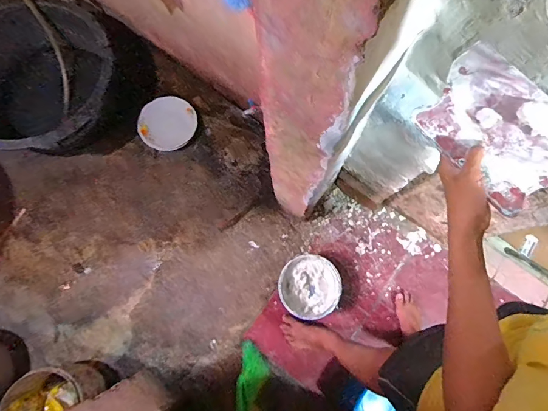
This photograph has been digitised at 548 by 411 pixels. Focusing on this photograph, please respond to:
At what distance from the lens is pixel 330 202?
4.340ft

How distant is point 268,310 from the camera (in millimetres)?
1275

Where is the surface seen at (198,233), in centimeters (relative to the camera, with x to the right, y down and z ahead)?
(-27.1, 10.1, 139.7)

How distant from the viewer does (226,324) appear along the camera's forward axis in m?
1.278

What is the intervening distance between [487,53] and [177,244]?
1.169 meters

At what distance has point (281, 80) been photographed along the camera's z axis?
0.483m

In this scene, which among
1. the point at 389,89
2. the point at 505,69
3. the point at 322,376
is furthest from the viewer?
the point at 322,376

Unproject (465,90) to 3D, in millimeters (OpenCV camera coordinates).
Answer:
(251, -150, 453)

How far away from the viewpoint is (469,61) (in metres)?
0.460

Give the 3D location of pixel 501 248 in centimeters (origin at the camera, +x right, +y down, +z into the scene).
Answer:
(90.0, 17.1, 137.2)

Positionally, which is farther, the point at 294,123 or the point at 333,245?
the point at 333,245

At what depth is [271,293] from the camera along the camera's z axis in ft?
4.221

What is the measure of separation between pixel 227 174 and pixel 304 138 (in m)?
0.885

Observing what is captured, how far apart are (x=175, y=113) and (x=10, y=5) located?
65.5cm

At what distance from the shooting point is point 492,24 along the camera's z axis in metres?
0.459

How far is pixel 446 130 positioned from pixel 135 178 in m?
1.319

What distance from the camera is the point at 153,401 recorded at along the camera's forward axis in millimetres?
1099

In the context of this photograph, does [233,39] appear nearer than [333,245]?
Yes

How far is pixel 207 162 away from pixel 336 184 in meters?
0.522

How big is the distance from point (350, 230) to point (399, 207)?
0.637 ft

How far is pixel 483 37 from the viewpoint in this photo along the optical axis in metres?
0.485

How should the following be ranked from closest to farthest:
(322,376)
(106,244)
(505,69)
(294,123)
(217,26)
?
(505,69), (294,123), (217,26), (322,376), (106,244)

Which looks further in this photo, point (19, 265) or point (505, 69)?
point (19, 265)
